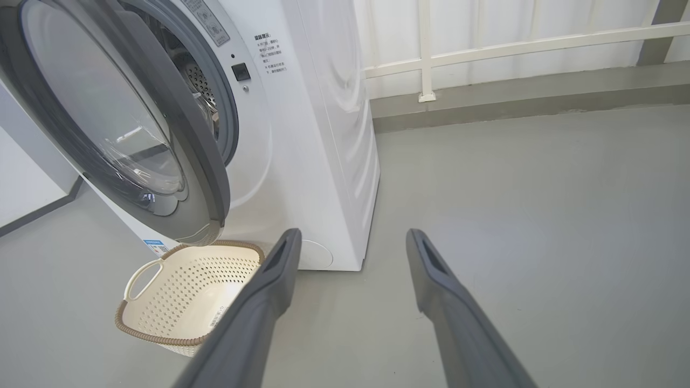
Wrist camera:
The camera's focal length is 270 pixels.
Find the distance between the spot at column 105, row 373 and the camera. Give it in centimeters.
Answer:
The camera is 54.3 centimeters from the spot at column 105, row 373.
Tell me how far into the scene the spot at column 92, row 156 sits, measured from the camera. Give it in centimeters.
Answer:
47.5 centimeters, roughly.
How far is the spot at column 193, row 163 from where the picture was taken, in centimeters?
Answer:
Close to 30.0 centimeters.
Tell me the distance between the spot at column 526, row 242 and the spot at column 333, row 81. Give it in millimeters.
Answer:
About 509 millimeters, straight-line.
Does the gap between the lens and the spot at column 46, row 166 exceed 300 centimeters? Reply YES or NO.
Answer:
NO.
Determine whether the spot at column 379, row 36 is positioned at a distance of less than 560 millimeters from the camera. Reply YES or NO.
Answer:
NO.
